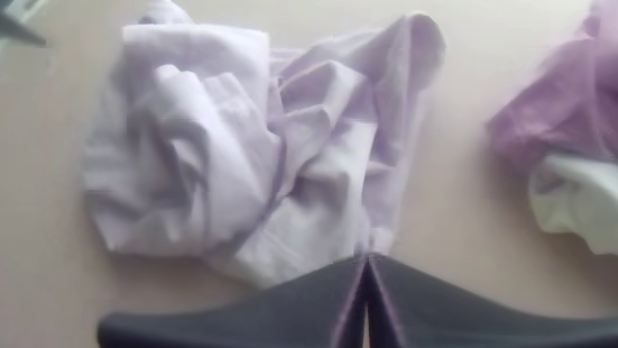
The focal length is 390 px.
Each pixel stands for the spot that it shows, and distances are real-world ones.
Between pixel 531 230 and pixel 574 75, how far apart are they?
10.2 cm

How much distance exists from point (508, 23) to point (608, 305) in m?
0.258

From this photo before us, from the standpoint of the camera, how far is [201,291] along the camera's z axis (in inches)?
9.85

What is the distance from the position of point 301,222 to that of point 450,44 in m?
0.207

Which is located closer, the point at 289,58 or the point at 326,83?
the point at 326,83

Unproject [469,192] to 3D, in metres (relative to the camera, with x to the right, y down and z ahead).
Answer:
(0.105, 0.013, 0.238)

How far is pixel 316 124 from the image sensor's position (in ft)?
0.725

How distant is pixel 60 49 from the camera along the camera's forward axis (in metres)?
0.482

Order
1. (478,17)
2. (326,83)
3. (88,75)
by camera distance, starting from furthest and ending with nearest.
(88,75) → (478,17) → (326,83)

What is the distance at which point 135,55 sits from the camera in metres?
0.255

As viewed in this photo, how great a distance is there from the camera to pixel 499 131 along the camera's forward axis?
22.1 centimetres

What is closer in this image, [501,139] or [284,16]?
[501,139]

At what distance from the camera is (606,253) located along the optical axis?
0.174 meters

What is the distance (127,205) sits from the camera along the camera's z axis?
0.254m

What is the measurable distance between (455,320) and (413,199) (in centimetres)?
20.0

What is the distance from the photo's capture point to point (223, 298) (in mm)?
244

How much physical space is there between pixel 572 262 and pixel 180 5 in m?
0.487

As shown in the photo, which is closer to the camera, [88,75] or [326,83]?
[326,83]

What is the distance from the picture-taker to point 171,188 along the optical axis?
23.7 cm

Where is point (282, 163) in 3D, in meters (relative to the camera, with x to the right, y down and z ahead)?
(-0.017, -0.007, 0.241)

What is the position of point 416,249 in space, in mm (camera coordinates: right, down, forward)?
(66, 47, 229)

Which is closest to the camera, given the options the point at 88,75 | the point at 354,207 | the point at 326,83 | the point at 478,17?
the point at 354,207

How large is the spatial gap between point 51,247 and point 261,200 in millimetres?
238
